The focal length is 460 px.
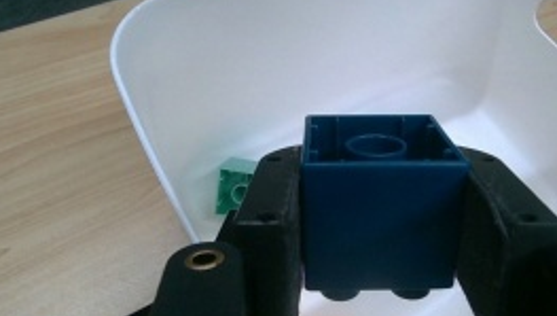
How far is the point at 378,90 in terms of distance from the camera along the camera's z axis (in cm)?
34.3

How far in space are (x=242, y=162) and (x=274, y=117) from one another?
3.8 cm

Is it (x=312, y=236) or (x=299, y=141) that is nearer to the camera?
(x=312, y=236)

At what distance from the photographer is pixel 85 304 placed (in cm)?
27.8

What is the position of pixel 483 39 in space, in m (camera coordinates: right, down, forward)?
(0.150, -0.087, 0.321)

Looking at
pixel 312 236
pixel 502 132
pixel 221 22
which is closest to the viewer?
pixel 312 236

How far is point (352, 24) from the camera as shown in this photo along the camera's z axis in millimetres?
276

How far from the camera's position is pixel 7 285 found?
282mm

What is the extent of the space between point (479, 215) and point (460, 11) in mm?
270

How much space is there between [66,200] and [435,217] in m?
0.277

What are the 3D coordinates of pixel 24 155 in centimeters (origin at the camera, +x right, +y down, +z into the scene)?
(-16.7, -0.1, 32.5)

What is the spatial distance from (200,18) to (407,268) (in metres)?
0.161

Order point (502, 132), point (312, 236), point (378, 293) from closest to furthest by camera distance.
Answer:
point (312, 236)
point (378, 293)
point (502, 132)

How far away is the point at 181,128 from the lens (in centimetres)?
26.4

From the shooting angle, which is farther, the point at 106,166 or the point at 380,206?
the point at 106,166

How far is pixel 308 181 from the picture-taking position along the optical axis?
89 millimetres

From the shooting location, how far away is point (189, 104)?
255 mm

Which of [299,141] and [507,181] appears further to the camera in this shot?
[299,141]

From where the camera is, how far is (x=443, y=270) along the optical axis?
9.2cm

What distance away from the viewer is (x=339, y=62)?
299 mm

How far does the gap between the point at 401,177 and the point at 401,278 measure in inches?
0.91

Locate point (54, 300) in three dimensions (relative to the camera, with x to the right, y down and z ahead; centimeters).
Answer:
(-12.8, 8.2, 27.9)

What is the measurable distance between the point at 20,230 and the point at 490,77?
0.338 metres
